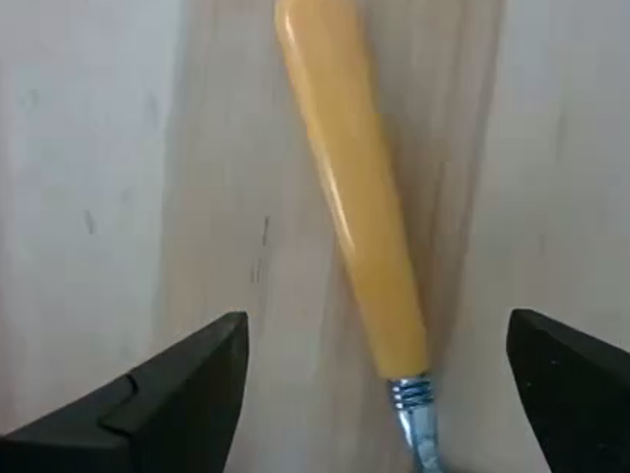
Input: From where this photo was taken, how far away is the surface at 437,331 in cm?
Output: about 12.7 centimeters
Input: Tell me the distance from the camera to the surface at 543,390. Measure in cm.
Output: about 8.8 centimeters
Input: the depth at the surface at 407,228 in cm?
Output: about 12.4 centimeters
